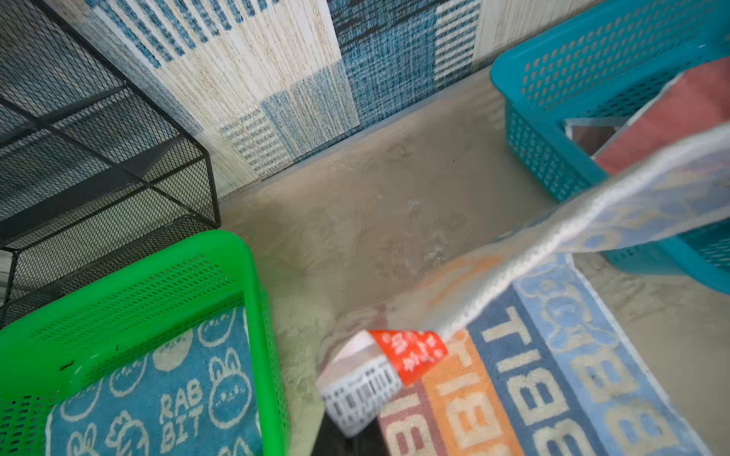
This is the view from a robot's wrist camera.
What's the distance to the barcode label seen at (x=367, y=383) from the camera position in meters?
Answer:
About 0.067 m from the camera.
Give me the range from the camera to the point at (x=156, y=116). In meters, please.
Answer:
The depth is 0.314 m.
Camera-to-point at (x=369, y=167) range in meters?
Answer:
Roughly 0.390 m.
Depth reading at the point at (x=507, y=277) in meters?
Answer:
0.076 m, roughly.
